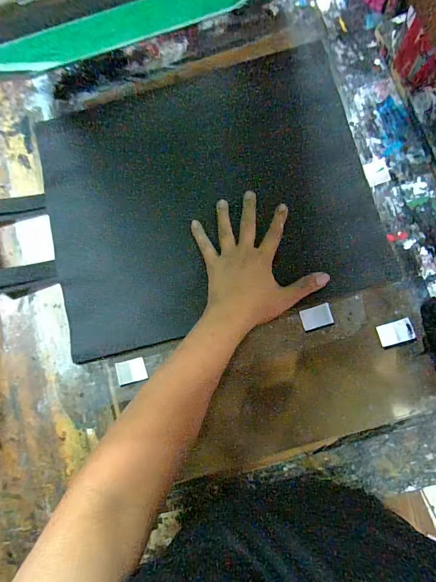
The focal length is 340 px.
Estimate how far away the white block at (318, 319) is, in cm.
44.3
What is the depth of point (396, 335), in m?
0.430
